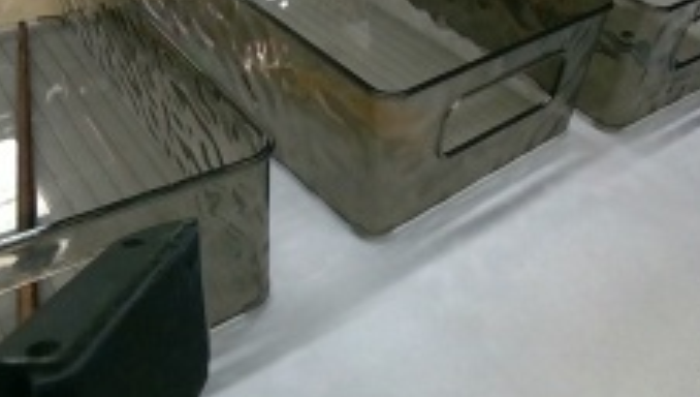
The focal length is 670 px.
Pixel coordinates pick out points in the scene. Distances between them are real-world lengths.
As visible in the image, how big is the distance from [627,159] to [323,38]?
196 mm

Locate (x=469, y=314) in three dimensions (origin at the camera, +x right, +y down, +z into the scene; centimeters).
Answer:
(4.8, 4.7, 26.6)

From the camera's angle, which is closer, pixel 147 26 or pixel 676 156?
pixel 147 26

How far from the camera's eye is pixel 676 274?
288 mm

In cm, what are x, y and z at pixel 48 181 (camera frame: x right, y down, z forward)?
(-13.3, -0.7, 30.9)

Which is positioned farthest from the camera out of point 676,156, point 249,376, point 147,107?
point 676,156

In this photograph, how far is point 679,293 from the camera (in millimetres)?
280

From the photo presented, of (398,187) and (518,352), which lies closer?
(518,352)

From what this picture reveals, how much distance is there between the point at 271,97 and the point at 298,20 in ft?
0.488

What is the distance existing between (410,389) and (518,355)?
0.046 metres

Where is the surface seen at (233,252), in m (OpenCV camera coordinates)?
(-0.039, 0.019, 0.235)

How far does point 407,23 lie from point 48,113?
22.3cm

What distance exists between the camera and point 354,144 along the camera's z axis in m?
0.268

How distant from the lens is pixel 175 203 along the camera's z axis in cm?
20.5

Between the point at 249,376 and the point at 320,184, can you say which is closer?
the point at 249,376

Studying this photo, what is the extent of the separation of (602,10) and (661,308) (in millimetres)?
139

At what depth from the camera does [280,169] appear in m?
0.327

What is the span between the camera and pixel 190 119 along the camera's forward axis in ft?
0.917

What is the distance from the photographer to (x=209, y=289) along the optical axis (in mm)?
239

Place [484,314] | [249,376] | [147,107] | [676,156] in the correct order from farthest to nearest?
[676,156] → [147,107] → [484,314] → [249,376]

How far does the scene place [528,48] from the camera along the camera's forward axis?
0.279 meters

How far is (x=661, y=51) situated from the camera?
33.9cm

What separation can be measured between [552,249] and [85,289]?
25.0 cm
